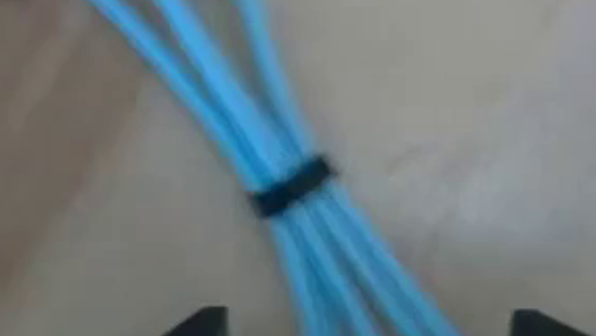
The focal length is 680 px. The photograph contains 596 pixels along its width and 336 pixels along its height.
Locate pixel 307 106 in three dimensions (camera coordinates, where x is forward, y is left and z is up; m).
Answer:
(0.119, -0.002, 0.011)

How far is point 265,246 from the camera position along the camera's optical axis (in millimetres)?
117

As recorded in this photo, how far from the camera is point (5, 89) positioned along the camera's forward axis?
0.115 m

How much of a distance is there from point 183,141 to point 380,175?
35mm

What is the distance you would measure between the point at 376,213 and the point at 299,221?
0.052 ft

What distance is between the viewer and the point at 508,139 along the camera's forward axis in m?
0.122

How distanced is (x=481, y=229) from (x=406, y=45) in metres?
0.035

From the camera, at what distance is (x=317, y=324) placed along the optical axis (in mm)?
113

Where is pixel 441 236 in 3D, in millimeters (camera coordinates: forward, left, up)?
(120, -26, -12)

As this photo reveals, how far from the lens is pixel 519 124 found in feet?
0.402

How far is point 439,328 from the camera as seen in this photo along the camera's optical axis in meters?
0.113

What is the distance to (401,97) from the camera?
0.397 ft

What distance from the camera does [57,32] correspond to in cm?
11.6

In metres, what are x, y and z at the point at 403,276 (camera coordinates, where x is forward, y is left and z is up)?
(0.112, -0.018, -0.018)

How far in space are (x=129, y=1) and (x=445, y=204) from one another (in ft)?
0.213

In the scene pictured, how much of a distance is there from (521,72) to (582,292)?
4.2cm

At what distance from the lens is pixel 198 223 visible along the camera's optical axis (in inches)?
4.59

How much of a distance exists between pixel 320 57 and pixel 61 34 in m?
0.044
